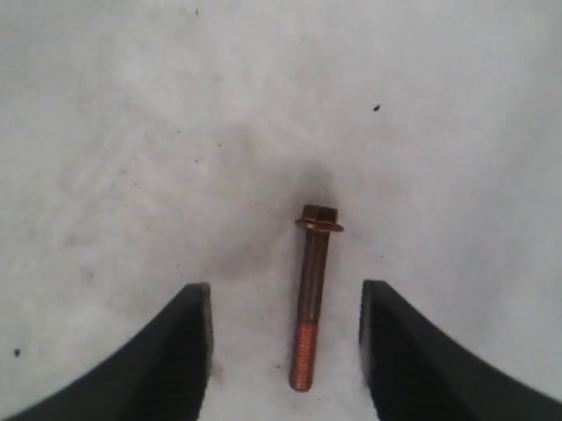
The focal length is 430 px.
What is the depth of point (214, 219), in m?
0.181
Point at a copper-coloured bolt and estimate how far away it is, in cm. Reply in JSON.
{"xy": [312, 299], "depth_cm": 17.8}
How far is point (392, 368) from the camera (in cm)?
9.2
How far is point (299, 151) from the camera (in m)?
0.193
